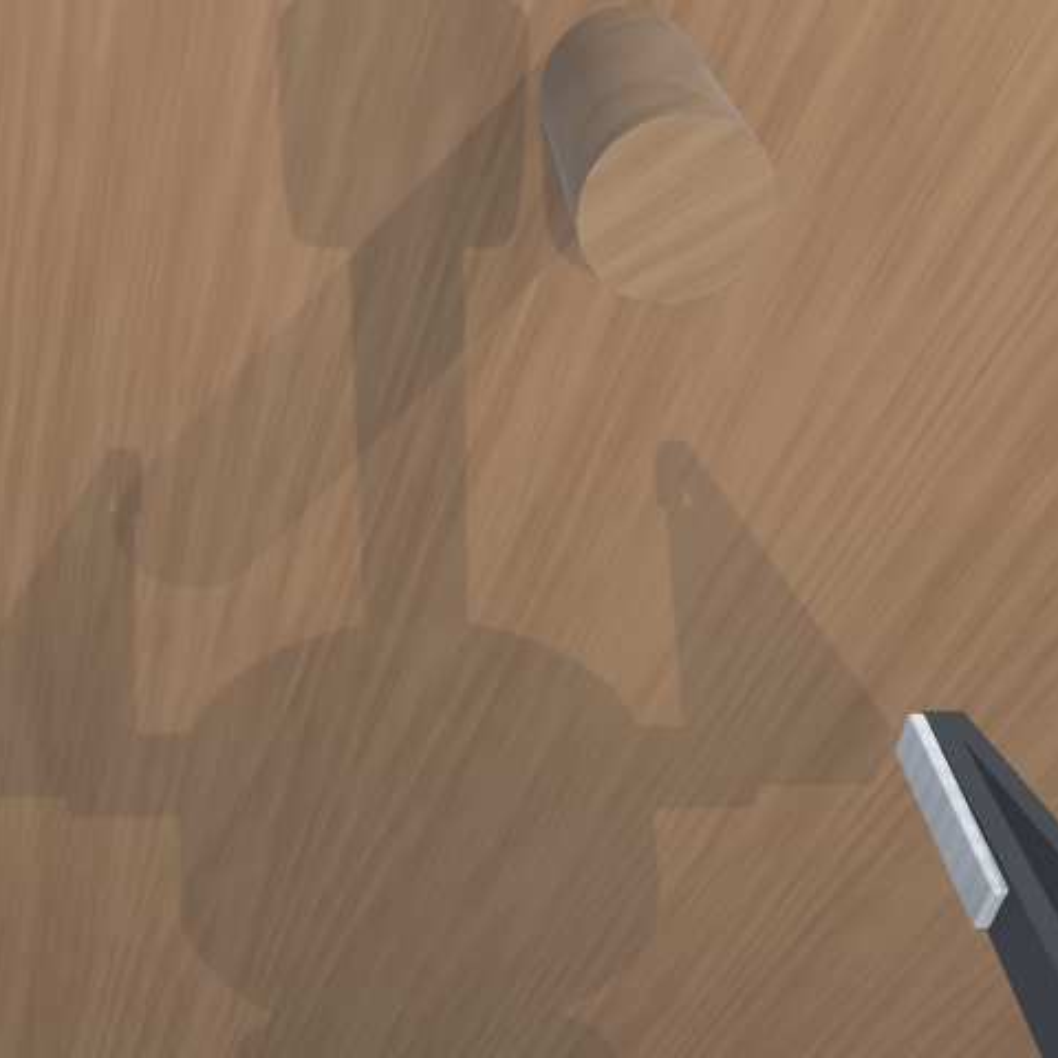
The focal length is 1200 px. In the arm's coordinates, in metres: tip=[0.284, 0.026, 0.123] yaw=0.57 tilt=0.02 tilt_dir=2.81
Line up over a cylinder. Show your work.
Cylinder: pixel (653, 157)
Where the gripper would land: (394, 140)
Gap right in the image ≈ 0.037 m
Gap up in the image ≈ 0.017 m
Image right, in the arm's axes = (cos(yaw), sin(yaw)) = (cos(0.57), sin(0.57)) = (0.842, 0.540)
Image up, in the arm's axes = (-sin(yaw), cos(yaw)) = (-0.540, 0.842)
Move = gap right × image right + gap up × image up = 0.037 × (0.842, 0.540) + 0.017 × (-0.540, 0.842) = (0.022, 0.034) m
Goal = tip + move = (0.284, 0.026) + (0.022, 0.034) = (0.306, 0.060) m
Distance to move = √(0.022² + 0.034²) = 0.040 m
Already lined up (within 0.02 m)? 0.040 ≥ 0.02, so no
